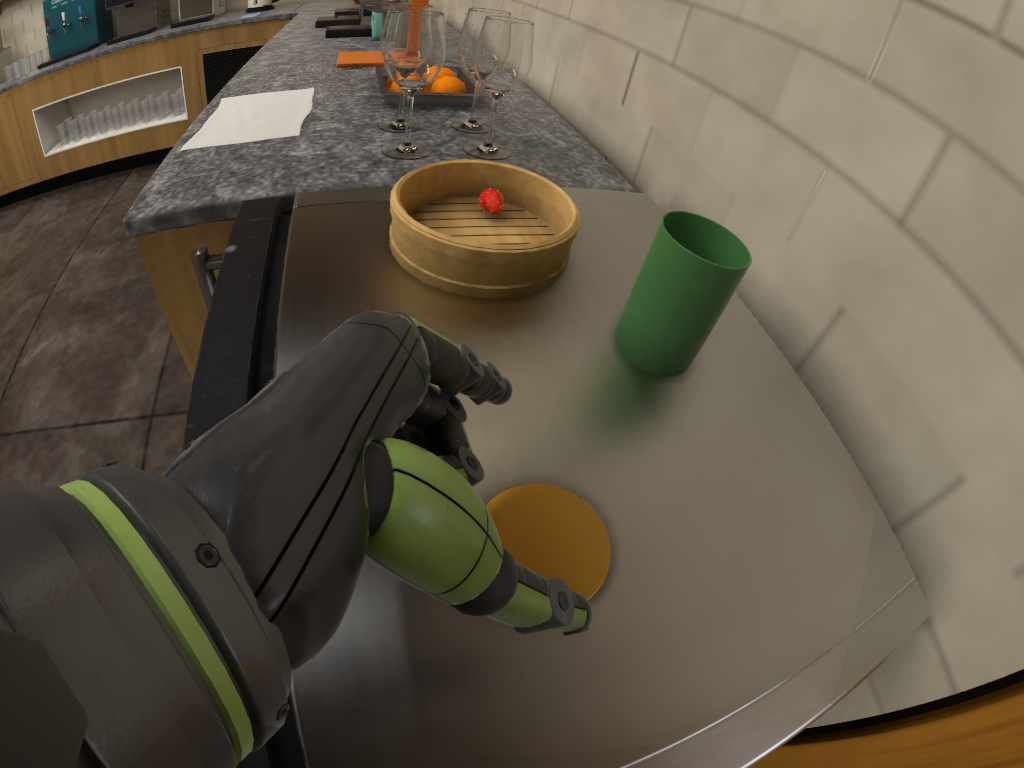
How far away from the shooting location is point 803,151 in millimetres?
378

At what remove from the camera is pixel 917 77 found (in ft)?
0.759

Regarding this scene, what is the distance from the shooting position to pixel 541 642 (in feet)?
0.725

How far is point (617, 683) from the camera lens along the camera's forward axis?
0.210m

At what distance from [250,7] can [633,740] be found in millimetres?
3354

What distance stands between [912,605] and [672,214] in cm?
37.2

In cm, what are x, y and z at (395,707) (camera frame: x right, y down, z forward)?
(-5.6, 15.7, 18.6)

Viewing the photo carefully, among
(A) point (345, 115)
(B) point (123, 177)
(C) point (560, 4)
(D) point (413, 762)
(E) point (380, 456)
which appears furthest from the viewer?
(B) point (123, 177)

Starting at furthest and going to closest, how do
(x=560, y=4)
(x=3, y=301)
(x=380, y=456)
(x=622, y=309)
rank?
(x=3, y=301), (x=560, y=4), (x=622, y=309), (x=380, y=456)

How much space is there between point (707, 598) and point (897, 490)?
25.0cm

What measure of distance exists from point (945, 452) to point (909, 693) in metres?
0.251

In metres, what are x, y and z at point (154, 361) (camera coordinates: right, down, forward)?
(-1.224, -0.077, 1.293)

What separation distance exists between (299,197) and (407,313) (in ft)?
0.757

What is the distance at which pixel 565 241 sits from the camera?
1.246 ft

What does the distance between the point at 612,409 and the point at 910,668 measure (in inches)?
16.23

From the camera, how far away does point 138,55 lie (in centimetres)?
155.8

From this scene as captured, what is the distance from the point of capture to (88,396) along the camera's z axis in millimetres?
1145

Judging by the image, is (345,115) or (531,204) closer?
(531,204)

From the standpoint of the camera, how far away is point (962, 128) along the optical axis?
210 millimetres

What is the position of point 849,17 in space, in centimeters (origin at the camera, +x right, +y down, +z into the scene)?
(32.1, -34.8, 26.8)

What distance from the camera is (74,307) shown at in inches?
53.64

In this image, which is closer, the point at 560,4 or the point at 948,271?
the point at 948,271

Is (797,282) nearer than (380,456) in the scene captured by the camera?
No
